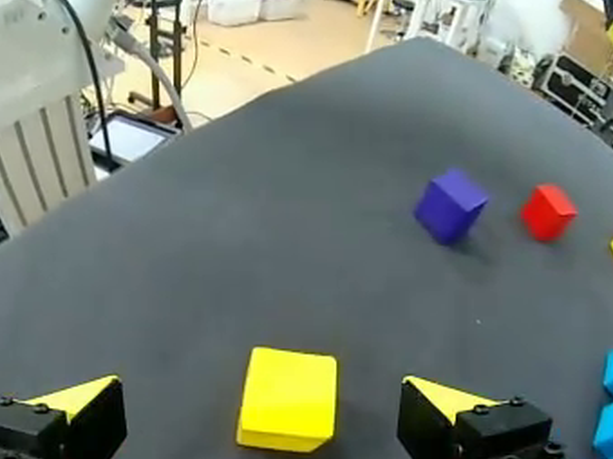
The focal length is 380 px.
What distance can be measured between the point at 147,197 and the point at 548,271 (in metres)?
0.268

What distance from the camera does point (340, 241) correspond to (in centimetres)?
21.0

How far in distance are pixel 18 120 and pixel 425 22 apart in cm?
398.6

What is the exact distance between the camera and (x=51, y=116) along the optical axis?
0.405 meters

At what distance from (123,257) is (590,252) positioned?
13.64 inches

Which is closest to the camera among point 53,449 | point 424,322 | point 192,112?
point 53,449

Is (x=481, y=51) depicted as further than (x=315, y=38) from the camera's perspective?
Yes

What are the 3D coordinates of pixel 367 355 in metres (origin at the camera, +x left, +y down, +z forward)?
(-0.028, 0.056, 0.165)

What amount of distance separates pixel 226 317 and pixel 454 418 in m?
0.114

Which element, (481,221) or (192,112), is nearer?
(481,221)

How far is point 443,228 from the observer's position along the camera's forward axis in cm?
22.1

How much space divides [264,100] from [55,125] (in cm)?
32.3

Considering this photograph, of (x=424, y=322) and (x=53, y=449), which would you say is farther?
(x=424, y=322)

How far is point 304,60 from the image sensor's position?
244.6 centimetres

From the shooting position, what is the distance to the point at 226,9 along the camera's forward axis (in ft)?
8.912

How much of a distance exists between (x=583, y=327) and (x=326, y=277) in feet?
0.603

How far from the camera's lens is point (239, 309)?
168 mm

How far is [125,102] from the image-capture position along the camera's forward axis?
1706mm

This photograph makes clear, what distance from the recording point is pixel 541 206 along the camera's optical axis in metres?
0.250

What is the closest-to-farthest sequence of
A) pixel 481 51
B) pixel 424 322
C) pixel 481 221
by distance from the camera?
1. pixel 424 322
2. pixel 481 221
3. pixel 481 51

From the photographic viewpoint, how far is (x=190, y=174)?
0.736 ft

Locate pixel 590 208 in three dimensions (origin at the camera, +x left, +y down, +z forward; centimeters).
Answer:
(-29.2, -2.5, 31.3)

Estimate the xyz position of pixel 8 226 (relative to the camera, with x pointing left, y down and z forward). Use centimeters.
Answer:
(43.0, -1.0, 43.2)
